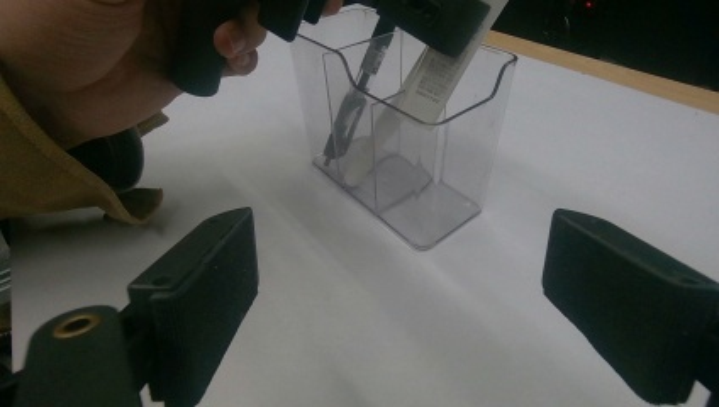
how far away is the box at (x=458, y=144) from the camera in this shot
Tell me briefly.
The estimated depth of the box at (x=458, y=144) from the camera is 0.180 m.

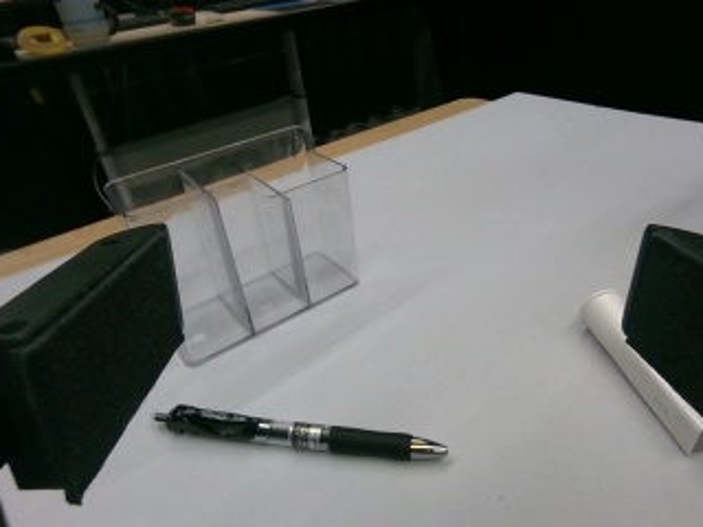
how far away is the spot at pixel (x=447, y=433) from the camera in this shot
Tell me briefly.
The estimated depth of the spot at pixel (x=447, y=433) from the camera is 0.229 m.

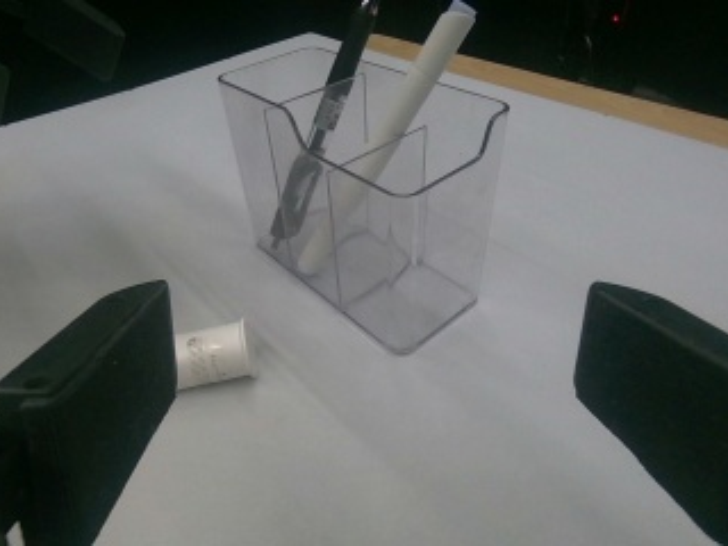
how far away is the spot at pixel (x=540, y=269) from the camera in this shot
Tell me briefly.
The estimated depth of the spot at pixel (x=540, y=269) from the camera is 0.274 m.

